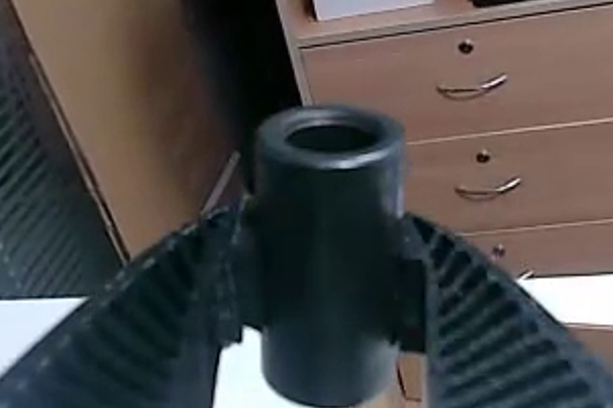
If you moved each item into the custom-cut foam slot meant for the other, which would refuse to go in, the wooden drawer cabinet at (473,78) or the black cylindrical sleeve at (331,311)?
The wooden drawer cabinet.
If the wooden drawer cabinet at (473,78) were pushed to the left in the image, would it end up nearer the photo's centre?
Yes.
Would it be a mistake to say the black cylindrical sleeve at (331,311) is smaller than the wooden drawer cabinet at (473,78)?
No.
